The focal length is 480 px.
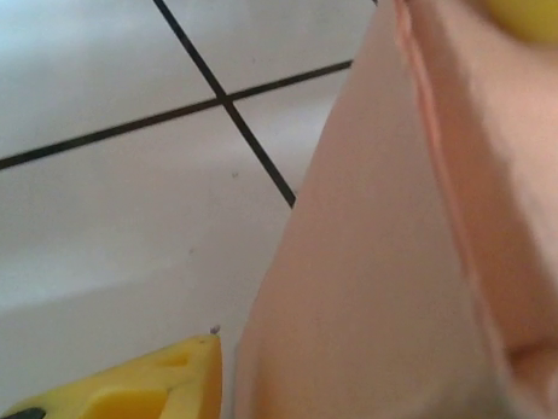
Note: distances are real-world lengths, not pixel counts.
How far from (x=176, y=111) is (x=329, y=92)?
0.195ft

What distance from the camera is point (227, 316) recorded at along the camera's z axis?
0.128 metres

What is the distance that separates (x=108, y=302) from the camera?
0.394 feet

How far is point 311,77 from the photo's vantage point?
18.3cm

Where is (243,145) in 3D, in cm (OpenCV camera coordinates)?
(-1.2, -2.1, 15.7)

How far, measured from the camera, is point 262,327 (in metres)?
0.094

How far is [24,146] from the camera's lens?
134 millimetres

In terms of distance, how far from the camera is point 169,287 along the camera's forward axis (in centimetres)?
12.7

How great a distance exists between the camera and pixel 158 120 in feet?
0.499

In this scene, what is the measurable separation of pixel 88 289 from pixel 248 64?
10.0 cm

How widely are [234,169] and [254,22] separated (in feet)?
0.242

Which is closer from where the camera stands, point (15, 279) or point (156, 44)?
point (15, 279)

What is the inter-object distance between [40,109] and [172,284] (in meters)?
0.069

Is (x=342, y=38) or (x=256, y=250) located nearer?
(x=256, y=250)

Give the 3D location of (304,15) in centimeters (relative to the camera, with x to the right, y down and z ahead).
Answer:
(1.1, -8.3, 20.1)

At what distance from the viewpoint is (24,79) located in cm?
14.5

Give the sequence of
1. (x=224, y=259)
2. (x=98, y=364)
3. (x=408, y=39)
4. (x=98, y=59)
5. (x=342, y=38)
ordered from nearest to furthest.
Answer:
(x=408, y=39)
(x=98, y=364)
(x=224, y=259)
(x=98, y=59)
(x=342, y=38)

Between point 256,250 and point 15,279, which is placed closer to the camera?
point 15,279

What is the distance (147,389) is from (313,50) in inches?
6.05

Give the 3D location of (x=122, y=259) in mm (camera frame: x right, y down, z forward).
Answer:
(-42, 13, 127)

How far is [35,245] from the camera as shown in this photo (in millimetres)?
122

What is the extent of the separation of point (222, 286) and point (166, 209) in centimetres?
2.8

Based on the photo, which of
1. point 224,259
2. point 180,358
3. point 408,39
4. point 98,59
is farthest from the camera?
point 98,59
